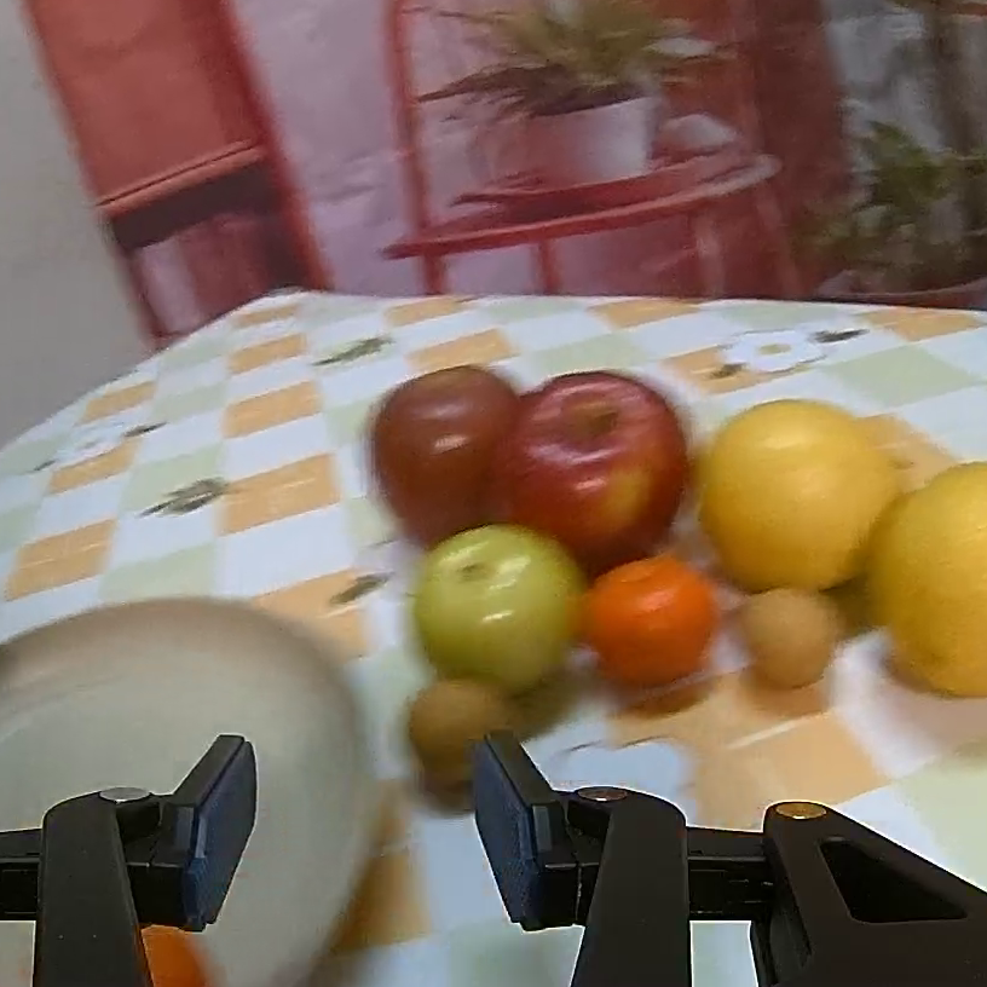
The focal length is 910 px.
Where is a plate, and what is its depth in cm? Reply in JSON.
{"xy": [105, 698], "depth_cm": 27.8}
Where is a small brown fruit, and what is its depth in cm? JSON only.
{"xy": [791, 633], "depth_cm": 20.1}
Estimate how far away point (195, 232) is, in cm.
88.4
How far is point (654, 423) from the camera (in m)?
0.247
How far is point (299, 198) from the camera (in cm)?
87.7
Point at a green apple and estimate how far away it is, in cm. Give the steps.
Location: (496, 605)
Opposite edges: (417, 586), (577, 625)
Span in pixels = √((577 - 417)² + (625 - 586)²) = 165 px
Physical span ≈ 4.3 cm
Depth = focal length × physical span / span in pixels = 910 × 4.3 / 165 = 23.7 cm
